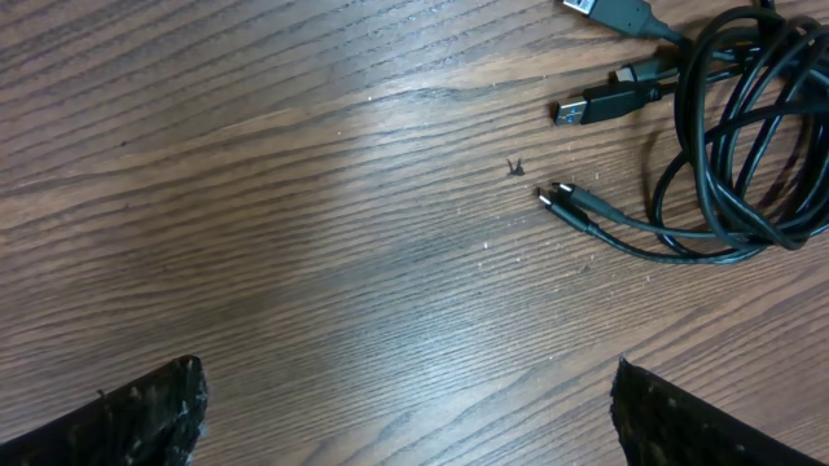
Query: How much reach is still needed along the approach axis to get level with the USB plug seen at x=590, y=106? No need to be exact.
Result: Around 5 in to go.
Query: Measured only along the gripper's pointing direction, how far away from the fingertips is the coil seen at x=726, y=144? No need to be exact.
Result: Still 5 in.
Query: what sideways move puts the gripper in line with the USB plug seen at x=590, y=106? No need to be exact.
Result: Roughly 3 in right.
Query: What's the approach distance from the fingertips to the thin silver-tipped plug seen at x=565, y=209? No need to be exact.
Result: About 4 in, forward only.
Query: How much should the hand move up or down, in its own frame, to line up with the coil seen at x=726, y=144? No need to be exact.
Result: Around 1 in up, I think.
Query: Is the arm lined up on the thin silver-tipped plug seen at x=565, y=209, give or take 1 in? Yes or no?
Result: No.
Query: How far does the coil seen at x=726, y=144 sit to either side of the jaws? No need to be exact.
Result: 6 in right or so.
